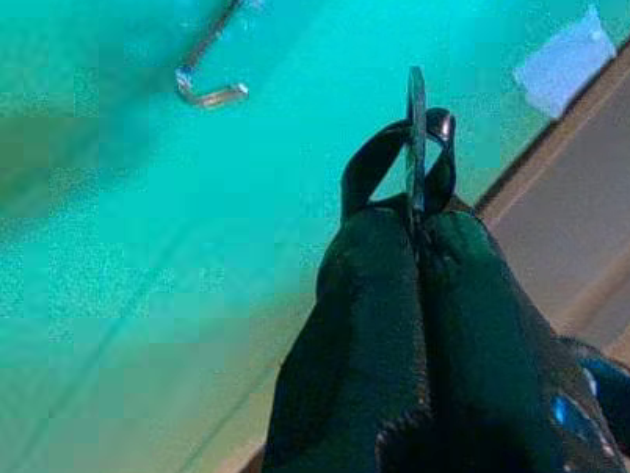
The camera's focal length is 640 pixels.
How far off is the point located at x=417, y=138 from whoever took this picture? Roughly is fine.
around 9 cm
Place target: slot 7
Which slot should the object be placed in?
It should be placed in slot 7.
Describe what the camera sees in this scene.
A dark gripper reaches over a bright teal surface, with a thin, flat object held upright between its fingertips. A bent metal piece lies near the top left, and a pale patch sits near the surface's edge at the upper right. Beyond that edge is a grey-brown area.
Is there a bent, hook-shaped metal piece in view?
Yes, there is one near the top left.
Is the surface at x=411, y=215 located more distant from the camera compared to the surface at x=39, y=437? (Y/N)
N
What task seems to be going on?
Gripping a thin, flat object
